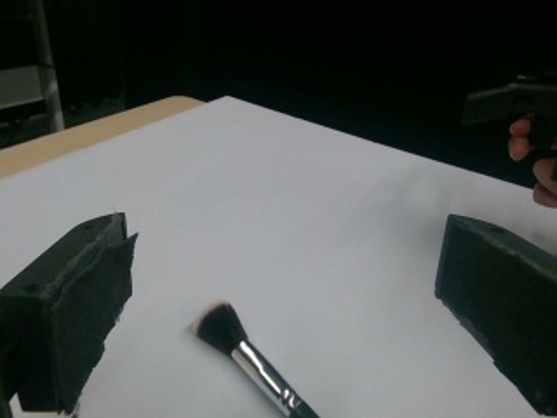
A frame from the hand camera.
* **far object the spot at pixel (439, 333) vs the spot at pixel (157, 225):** spot at pixel (157, 225)
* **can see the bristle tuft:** Yes.
